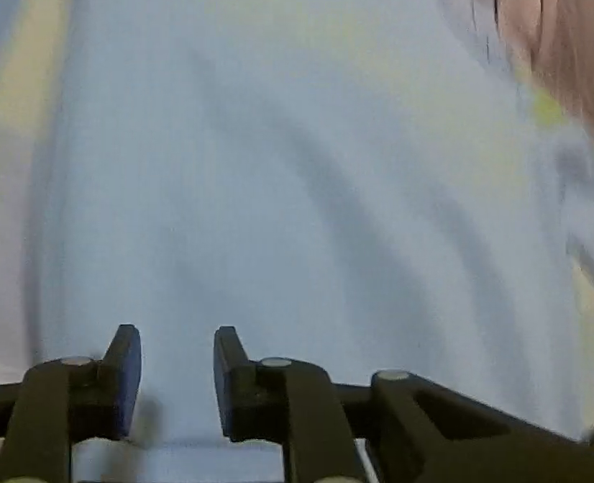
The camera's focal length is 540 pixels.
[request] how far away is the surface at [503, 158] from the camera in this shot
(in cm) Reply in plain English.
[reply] The distance between the lens and the surface at [503, 158] is 51.3 centimetres.
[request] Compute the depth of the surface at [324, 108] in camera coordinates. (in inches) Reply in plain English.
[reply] The surface at [324, 108] has a depth from the camera of 13.3 inches.
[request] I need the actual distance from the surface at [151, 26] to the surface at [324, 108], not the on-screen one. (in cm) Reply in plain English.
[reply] A string stretched from the surface at [151, 26] to the surface at [324, 108] would measure 12.4 centimetres.
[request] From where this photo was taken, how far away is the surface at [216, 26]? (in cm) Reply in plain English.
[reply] The distance from the camera to the surface at [216, 26] is 30.0 centimetres.
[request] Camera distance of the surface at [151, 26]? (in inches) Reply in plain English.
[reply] The surface at [151, 26] has a depth from the camera of 10.4 inches.
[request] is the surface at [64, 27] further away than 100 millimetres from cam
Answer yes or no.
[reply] yes
